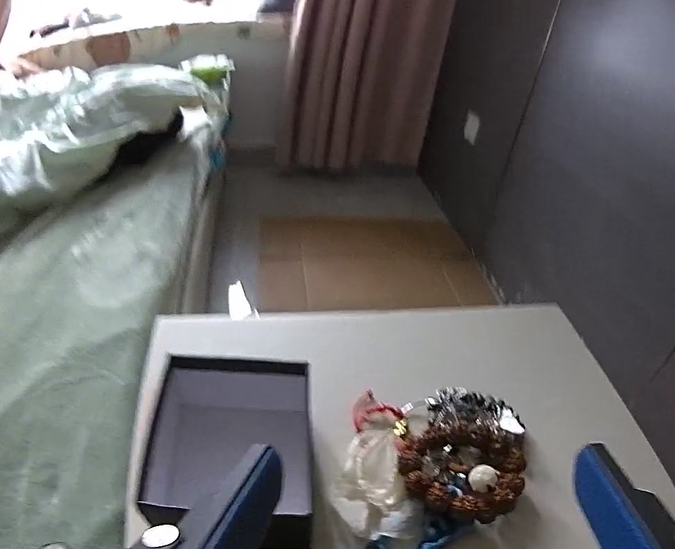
* **Euclidean pixel (217, 281)–pixel (217, 482) (cm):** 92.1
* **deeper of pixel (630, 387) and pixel (217, 482):** pixel (630, 387)
* **Euclidean distance pixel (332, 255) to pixel (201, 161) (cm):** 54.9
* **pixel (217, 281) distance from viewpoint (cm):** 113.8
* **relative depth pixel (659, 142) wrt pixel (530, 521) (cm):** 35.2
* **Distance (pixel (630, 387), pixel (530, 521)) (cm):** 60.2
